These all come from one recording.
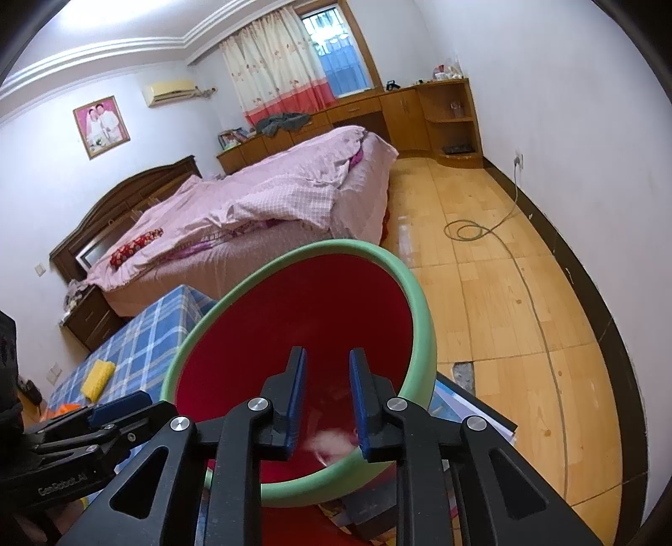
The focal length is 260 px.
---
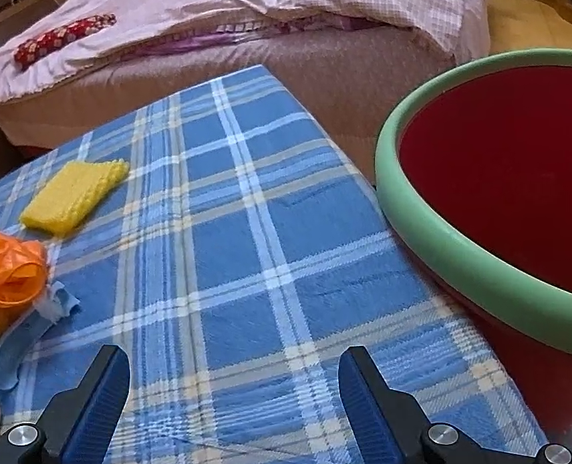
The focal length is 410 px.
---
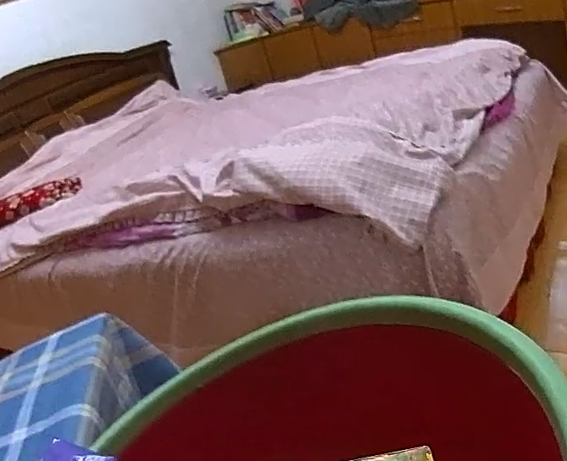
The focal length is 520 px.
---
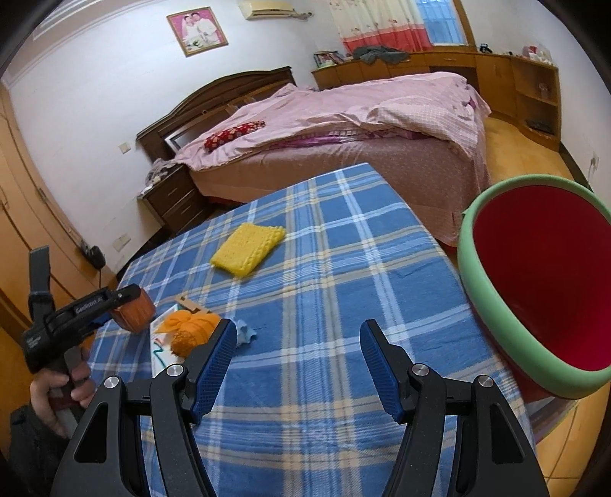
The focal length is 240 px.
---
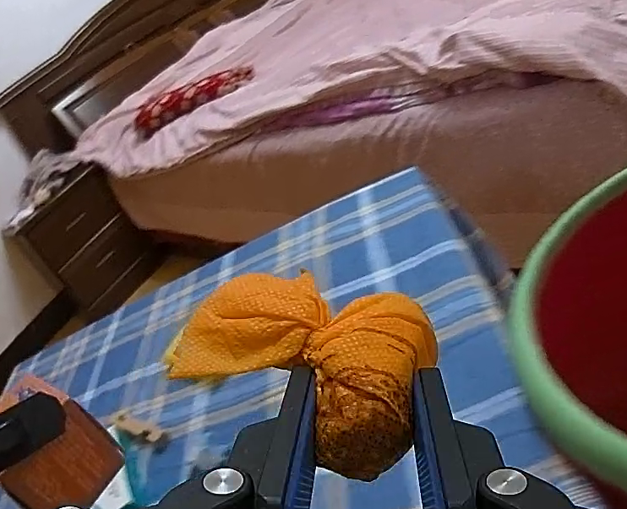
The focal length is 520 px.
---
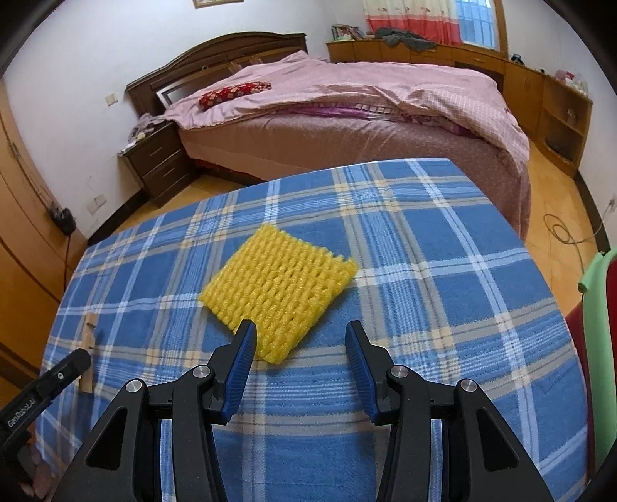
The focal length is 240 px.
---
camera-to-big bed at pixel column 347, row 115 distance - 0.64 meters
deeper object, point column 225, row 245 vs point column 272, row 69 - Point column 272, row 69
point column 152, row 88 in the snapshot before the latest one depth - 2.12 meters
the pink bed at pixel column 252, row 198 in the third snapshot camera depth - 0.83 meters
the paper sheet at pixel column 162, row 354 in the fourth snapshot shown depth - 0.20 meters
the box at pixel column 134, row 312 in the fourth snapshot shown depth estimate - 0.24 meters
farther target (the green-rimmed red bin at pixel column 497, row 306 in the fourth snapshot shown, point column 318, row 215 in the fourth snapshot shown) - Point column 318, row 215 in the fourth snapshot shown
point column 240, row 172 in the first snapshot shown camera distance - 2.17 meters
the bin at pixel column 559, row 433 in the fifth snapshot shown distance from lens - 0.20 meters
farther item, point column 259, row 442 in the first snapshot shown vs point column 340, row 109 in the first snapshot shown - Point column 340, row 109 in the first snapshot shown
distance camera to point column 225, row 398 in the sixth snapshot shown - 0.07 meters
